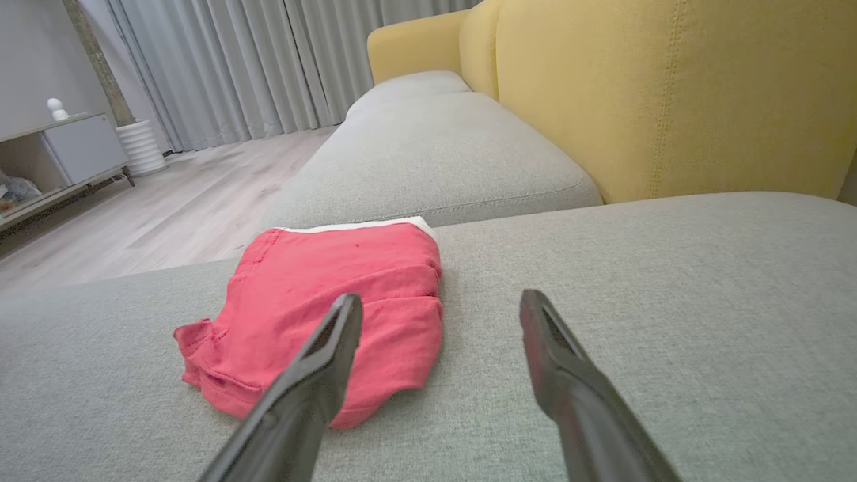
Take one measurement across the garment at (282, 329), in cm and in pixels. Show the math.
Real span ≈ 16.3 cm
Opposite edges: (176, 338), (441, 318)
Apparent span = √((441 − 176)² + (338 − 318)²) = 266 px
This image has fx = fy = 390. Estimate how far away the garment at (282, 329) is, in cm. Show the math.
Distance = focal length × real span / apparent span = 390 × 16.3 / 266 = 23.9 cm
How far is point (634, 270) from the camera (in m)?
0.282
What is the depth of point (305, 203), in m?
0.622
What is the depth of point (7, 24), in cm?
214.2
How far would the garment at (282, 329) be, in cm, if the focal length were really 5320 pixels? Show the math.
Distance = focal length × real span / apparent span = 5320 × 16.3 / 266 = 326.0 cm
